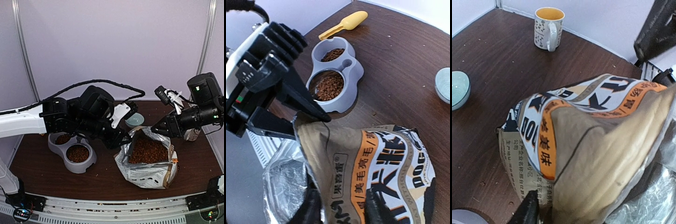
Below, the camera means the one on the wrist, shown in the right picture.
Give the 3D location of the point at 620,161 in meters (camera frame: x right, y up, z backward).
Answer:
(0.021, -0.018, -0.054)

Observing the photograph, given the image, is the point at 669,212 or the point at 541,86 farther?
the point at 541,86

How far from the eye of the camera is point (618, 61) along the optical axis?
52.9 cm

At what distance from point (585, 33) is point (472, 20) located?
49.0 cm

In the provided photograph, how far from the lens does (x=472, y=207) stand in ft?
0.849

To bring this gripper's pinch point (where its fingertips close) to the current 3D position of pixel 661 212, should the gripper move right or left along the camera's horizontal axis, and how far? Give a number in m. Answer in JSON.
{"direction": "right", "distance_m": 0.099}

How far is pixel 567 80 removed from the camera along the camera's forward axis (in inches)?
17.55

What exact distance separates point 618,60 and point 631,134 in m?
0.542

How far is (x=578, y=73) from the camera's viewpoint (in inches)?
18.25

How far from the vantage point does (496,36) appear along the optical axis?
1.608 feet

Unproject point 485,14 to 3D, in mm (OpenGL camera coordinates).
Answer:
(-342, 441, -552)

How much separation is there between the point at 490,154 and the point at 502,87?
0.180 m

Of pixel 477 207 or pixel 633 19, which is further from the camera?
pixel 633 19

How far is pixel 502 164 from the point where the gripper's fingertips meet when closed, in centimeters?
26.7

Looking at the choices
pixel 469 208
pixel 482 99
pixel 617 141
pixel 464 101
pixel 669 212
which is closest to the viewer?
pixel 617 141

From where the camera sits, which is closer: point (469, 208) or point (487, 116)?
point (469, 208)

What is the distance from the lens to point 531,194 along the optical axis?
8.1 cm

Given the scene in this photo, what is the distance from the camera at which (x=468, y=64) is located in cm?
41.6

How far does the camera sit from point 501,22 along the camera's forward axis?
1.743 ft

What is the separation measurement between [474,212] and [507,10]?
2.546 feet

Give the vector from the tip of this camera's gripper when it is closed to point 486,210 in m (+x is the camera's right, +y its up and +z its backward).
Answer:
(-0.161, -0.156, -0.171)

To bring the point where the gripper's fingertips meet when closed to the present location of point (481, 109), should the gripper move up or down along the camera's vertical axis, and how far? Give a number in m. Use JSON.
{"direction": "up", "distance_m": 0.063}

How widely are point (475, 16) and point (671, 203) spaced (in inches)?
32.75

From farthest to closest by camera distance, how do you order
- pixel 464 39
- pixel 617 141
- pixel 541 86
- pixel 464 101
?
pixel 464 39
pixel 541 86
pixel 464 101
pixel 617 141

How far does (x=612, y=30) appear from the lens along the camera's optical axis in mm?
521

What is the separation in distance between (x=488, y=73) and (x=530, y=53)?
15.0cm

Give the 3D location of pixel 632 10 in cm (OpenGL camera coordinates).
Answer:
(23.7, 34.5, -42.4)
